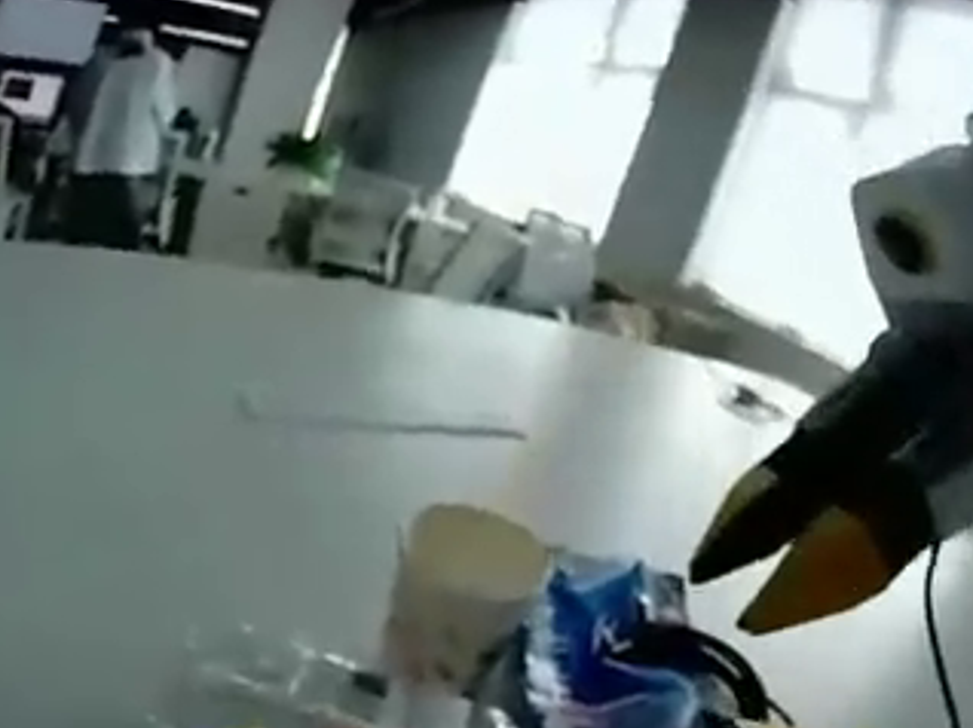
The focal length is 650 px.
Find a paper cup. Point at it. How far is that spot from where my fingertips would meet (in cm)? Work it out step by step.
Where the fingertips would meet: at (464, 711), depth ~ 12.4 cm
Paper cup: at (472, 567), depth ~ 30.7 cm
Ahead = object depth - fingertip depth = 30.7 - 12.4 = 18.3 cm
Right of the fingertips ~ 0.0 cm
Down from the fingertips ~ 0.0 cm
Straight-line distance = sqrt(ahead**2 + right**2 + down**2) = sqrt(18.3**2 + 0.0**2 + 0.0**2) = 18.3 cm
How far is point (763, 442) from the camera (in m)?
1.044
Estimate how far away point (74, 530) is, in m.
0.308
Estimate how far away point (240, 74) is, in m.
4.494
